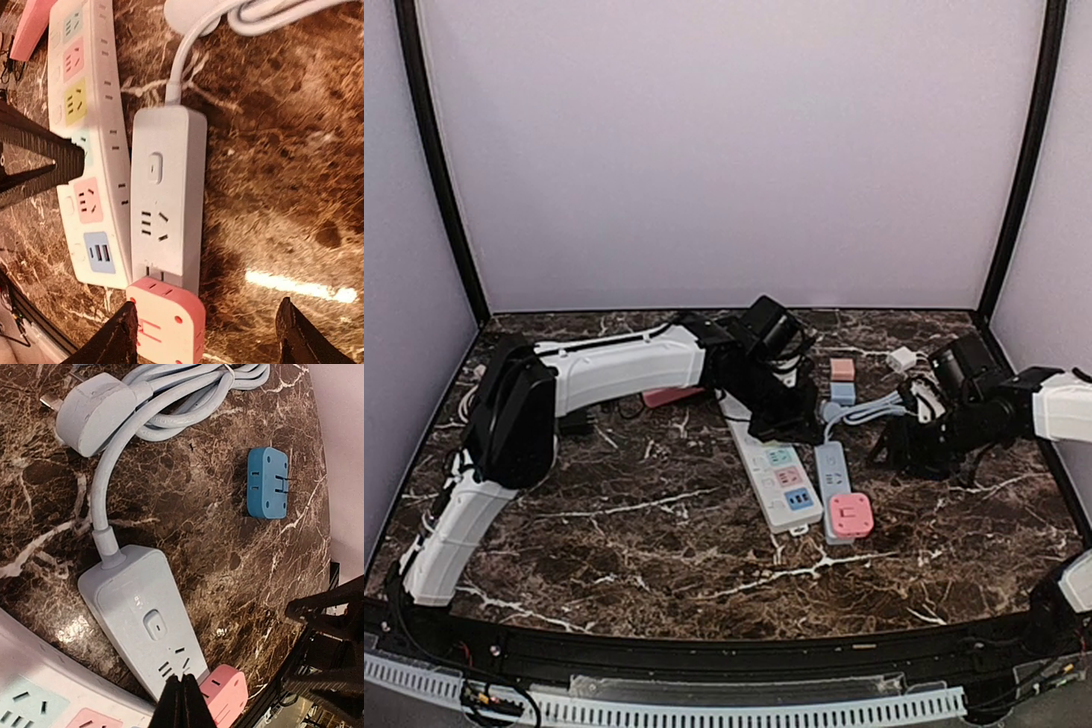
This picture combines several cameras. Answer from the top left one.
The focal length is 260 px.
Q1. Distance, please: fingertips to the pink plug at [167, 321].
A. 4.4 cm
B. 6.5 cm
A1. B

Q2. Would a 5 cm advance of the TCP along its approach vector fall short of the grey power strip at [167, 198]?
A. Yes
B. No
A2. A

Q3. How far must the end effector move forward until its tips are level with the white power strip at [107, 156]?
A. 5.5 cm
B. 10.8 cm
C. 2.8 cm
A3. B

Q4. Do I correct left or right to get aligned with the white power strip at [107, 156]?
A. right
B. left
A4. B

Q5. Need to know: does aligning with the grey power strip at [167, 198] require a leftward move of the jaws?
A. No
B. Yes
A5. B

